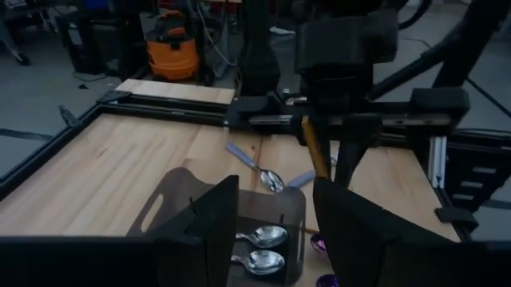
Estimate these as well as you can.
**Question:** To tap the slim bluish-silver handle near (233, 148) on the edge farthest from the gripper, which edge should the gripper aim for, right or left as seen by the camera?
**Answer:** Left

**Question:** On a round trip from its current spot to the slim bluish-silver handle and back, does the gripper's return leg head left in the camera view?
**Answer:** No

